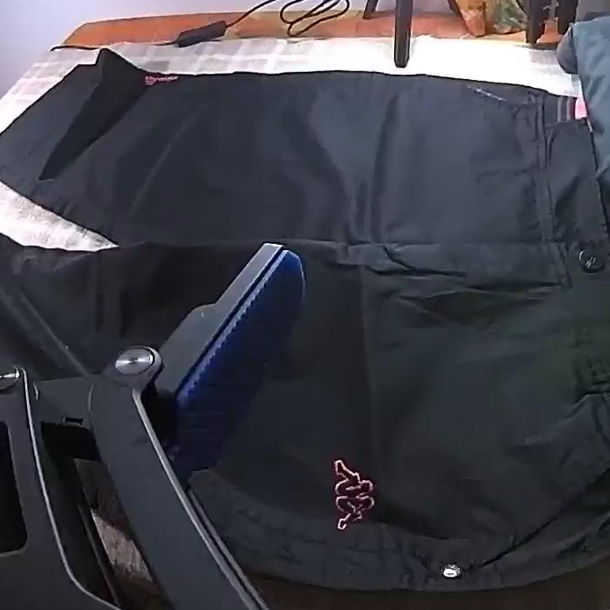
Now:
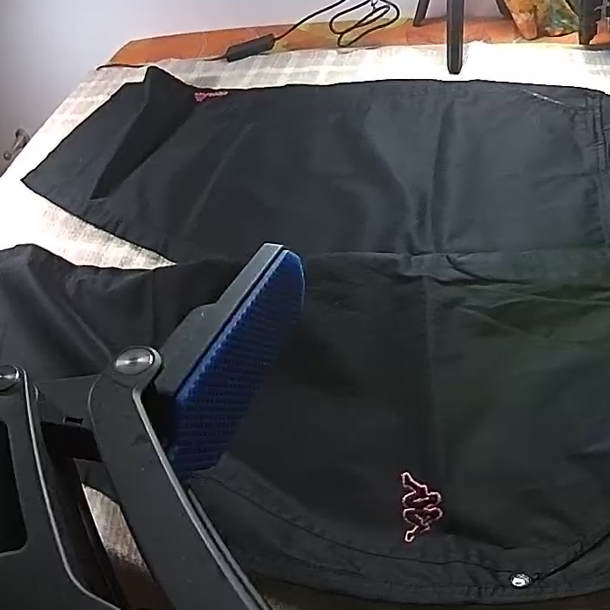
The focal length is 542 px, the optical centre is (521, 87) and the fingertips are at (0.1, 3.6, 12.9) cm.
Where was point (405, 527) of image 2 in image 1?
[337, 515]
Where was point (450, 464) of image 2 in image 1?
[385, 453]
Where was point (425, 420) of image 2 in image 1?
[360, 408]
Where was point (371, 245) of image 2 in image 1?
[311, 233]
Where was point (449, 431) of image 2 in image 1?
[384, 420]
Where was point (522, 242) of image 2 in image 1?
[460, 235]
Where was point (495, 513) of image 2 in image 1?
[430, 503]
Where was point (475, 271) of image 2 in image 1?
[411, 262]
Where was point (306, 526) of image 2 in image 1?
[242, 509]
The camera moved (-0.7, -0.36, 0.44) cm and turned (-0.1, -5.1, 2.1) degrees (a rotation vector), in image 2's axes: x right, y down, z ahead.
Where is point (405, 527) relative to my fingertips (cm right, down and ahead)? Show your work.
In image 1: (337, 515)
Lens distortion: large, but it has little effect on this depth
With the camera's turn undone = (337, 515) rotated by (0.1, 5.1, -2.1) degrees = (405, 509)
Parallax in y = 509 - 527 = -18 px
Pixels from centre = 509 - 87 = 422 px
Depth = (focal length × move down - pixels from centre × move ahead) / parallax = (542 × (-0.36) - 422 × 0.44) / (-18) = (-195.12 - 185.68) / (-18) = -380.8 / (-18) = 21.2 cm
Right of the camera ≈ -6.2 cm
Down from the camera ≈ 23.4 cm
Offset = (right, down, depth) - fingertips = (-6.2, 23.4, 21.2) - (0.1, 3.6, 12.9) = (-6.3, 19.8, 8.3) cm
Would closing now pinch that exact spot? no
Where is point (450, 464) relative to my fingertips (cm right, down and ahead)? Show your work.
In image 1: (385, 453)
Lens distortion: large, but it has little effect on this depth
With the camera's turn undone = (385, 453) rotated by (0.1, 5.1, -2.1) degrees = (449, 449)
Parallax in y = 449 - 464 = -15 px
Pixels from centre = 449 - 87 = 362 px
Depth = (focal length × move down - pixels from centre × move ahead) / parallax = (542 × (-0.36) - 362 × 0.44) / (-15) = (-195.12 - 159.28) / (-15) = -354.4 / (-15) = 23.6 cm
Right of the camera ≈ -3.8 cm
Down from the camera ≈ 20.1 cm
Offset = (right, down, depth) - fingertips = (-3.8, 20.1, 23.6) - (0.1, 3.6, 12.9) = (-3.9, 16.5, 10.7) cm
Would closing now pinch that exact spot? no
